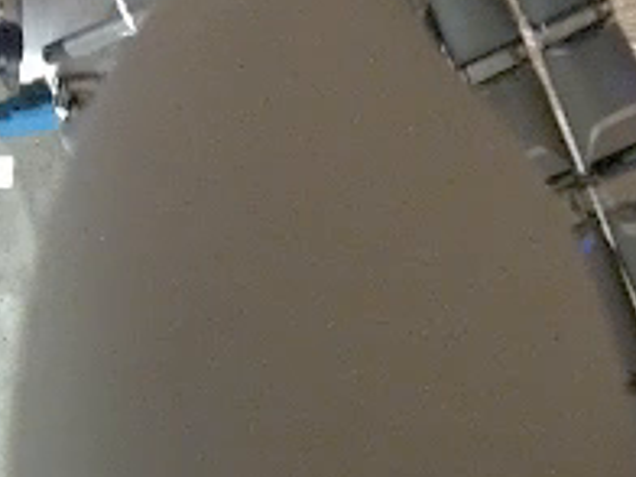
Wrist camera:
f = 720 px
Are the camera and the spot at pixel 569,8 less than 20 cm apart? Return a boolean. True
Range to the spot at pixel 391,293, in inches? 2.1
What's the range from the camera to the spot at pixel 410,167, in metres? 0.057
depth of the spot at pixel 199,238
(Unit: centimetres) 5.4
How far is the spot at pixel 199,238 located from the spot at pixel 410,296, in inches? 0.6
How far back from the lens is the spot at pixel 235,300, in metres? 0.053
